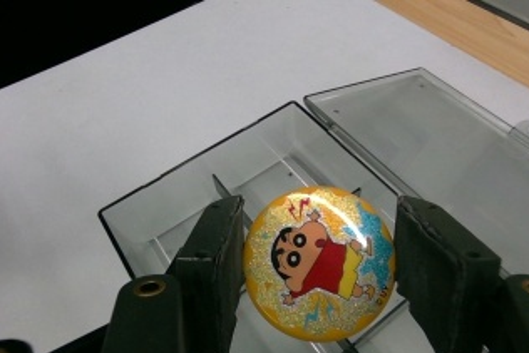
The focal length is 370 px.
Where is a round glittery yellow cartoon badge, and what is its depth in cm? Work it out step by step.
Position in the image: (318, 248)
Opposite edges: (319, 188), (319, 340)
Size in the image = 340 - 188 = 152 px
Real size ~ 3.7 cm
Distance = focal length * real size / size in the image = 370 * 3.7 / 152 = 9.0 cm
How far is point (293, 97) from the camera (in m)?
0.278
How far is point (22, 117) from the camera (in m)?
0.283
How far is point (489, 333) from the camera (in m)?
0.068
